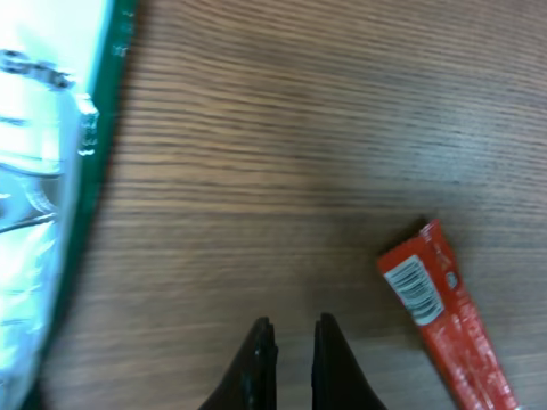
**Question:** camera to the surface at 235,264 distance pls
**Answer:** Roughly 14.1 cm from the viewpoint.

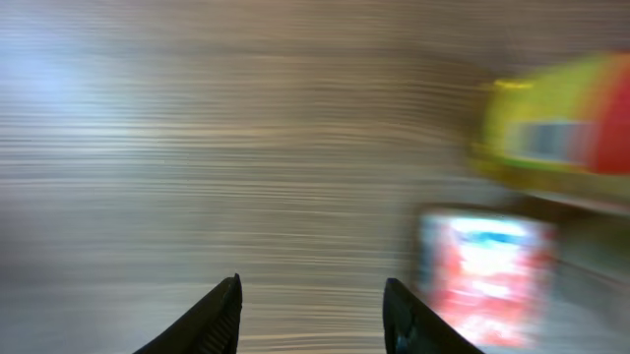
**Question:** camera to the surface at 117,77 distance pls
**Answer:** Roughly 17.4 cm from the viewpoint.

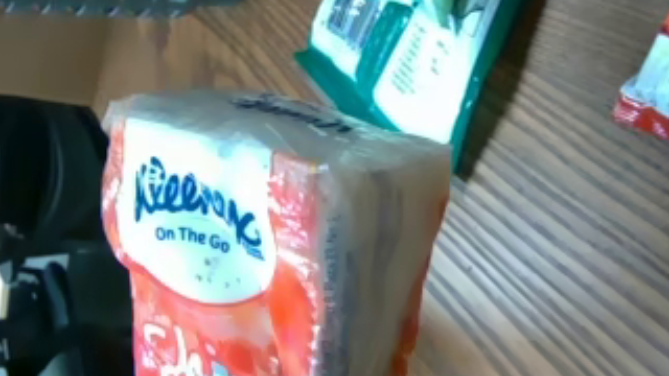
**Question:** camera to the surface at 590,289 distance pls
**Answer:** Roughly 25.9 cm from the viewpoint.

